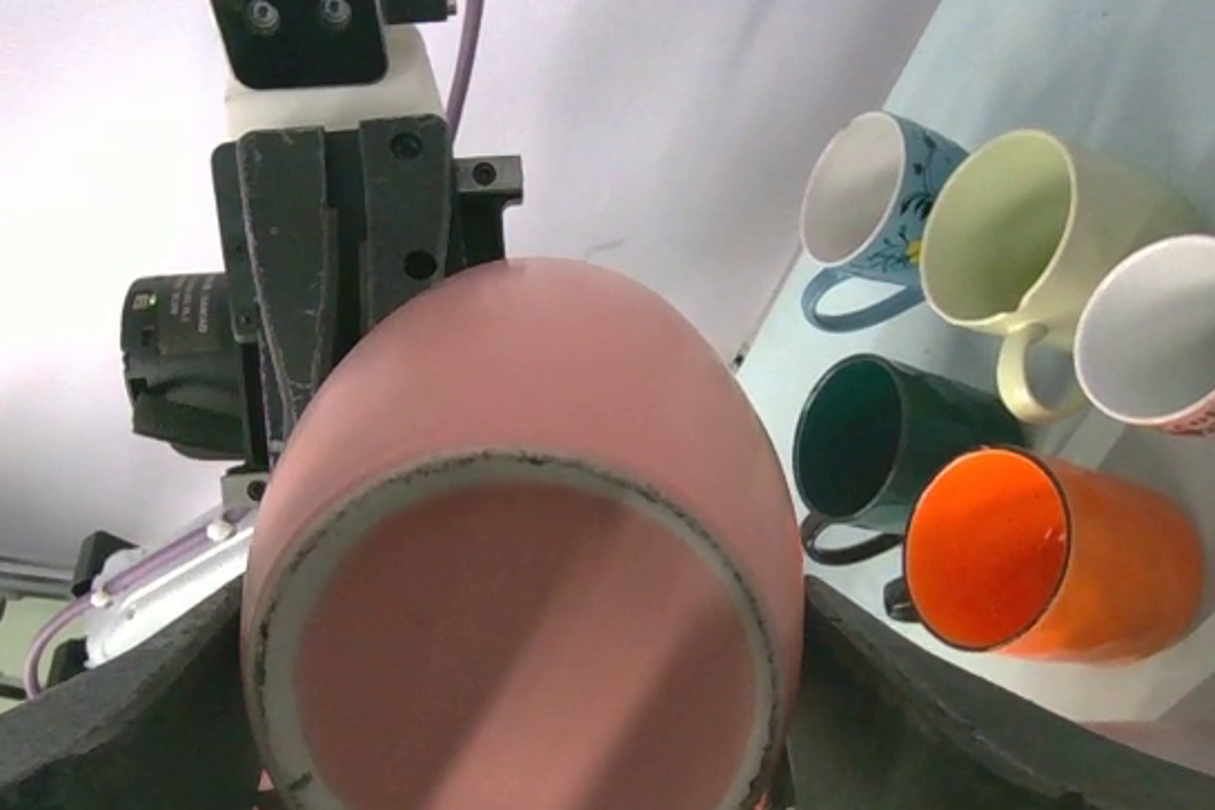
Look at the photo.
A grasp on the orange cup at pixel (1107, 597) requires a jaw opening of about 0.079 meters.
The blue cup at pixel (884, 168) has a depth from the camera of 0.487 meters.
